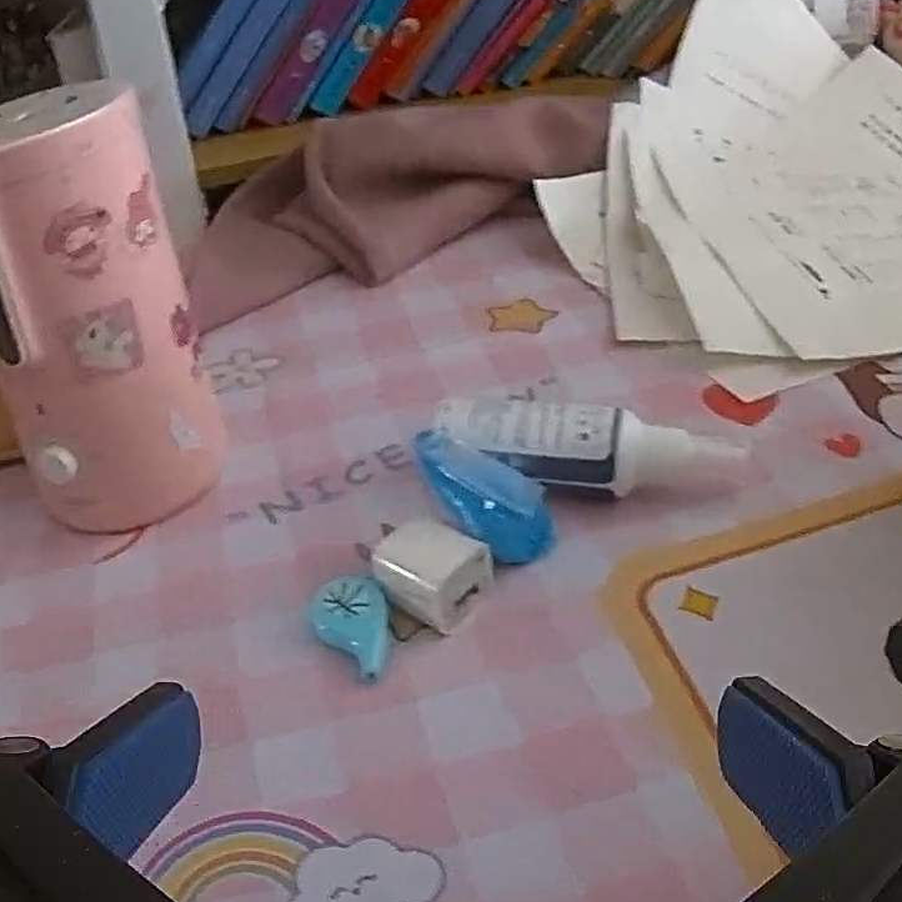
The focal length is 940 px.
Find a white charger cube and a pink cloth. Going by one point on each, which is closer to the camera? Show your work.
White charger cube: at (435, 572), depth ≈ 29.9 cm
Pink cloth: at (385, 195), depth ≈ 54.0 cm
Depths: 29.9 < 54.0
Answer: white charger cube
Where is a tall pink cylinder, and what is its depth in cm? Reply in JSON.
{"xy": [79, 307], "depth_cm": 30.3}
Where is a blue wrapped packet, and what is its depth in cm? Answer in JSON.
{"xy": [485, 495], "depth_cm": 31.0}
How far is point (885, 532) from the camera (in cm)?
32.4
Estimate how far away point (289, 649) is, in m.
0.306
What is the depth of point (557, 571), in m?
0.326
